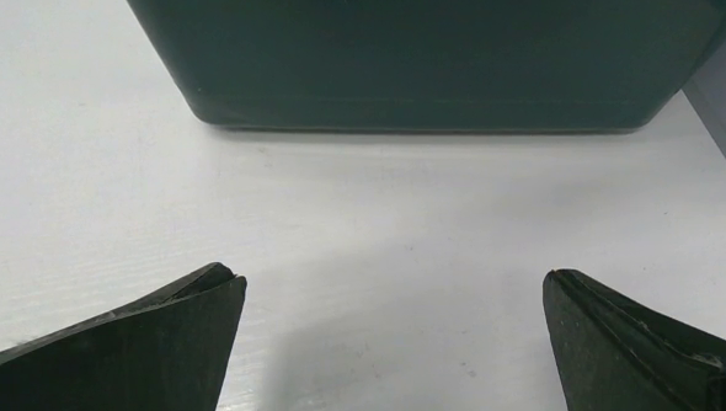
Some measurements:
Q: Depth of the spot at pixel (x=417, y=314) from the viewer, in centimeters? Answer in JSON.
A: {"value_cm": 20.4}
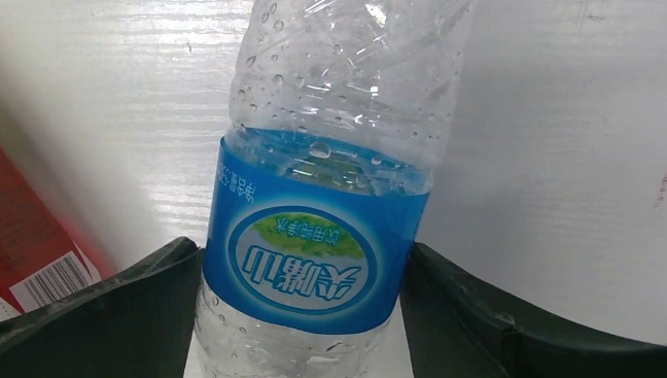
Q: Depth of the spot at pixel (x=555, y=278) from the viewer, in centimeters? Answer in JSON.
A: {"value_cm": 18.0}
